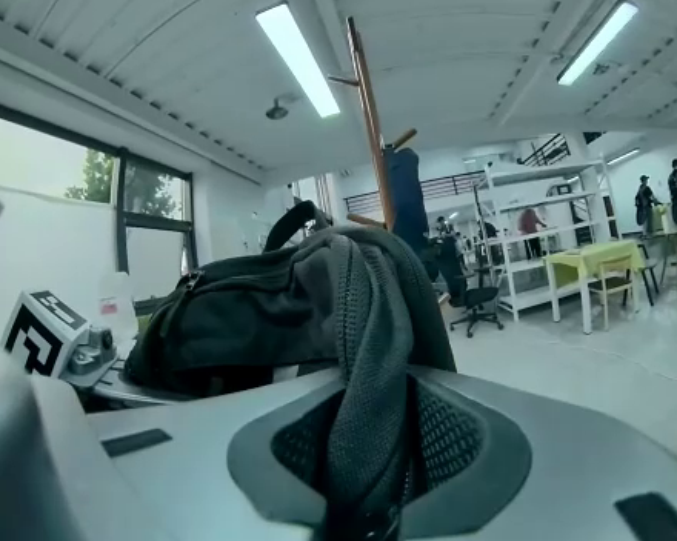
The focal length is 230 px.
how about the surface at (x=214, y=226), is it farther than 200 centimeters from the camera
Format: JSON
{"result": true}
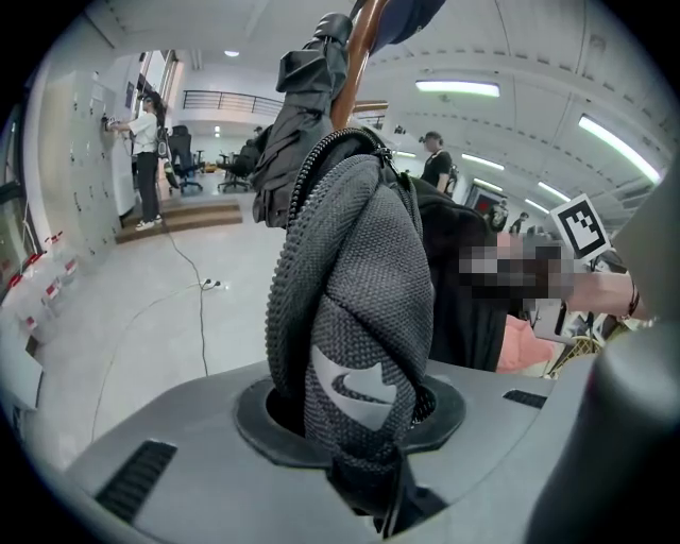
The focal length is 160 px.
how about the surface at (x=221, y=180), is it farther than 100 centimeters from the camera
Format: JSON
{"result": true}
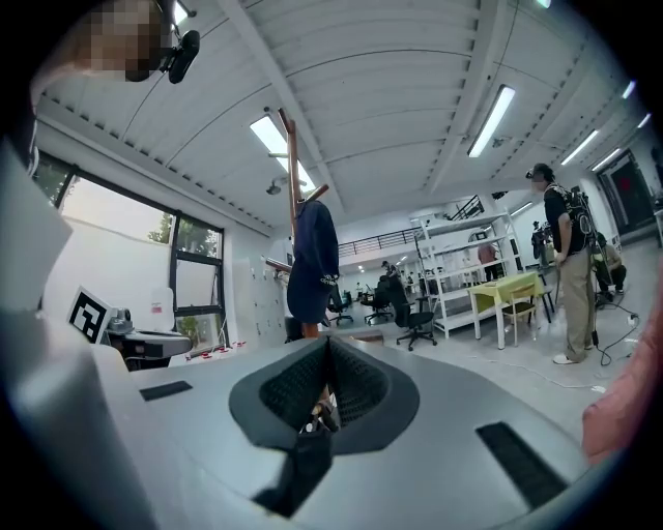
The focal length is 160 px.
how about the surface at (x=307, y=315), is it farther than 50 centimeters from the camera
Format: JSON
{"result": false}
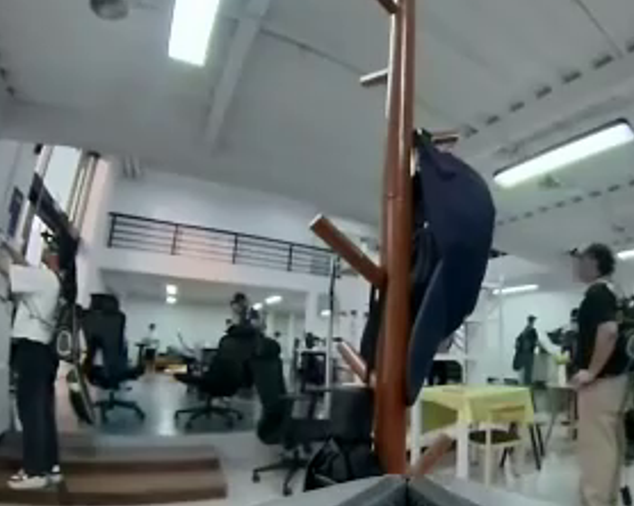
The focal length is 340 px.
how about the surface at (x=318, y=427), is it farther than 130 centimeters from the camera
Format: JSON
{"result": true}
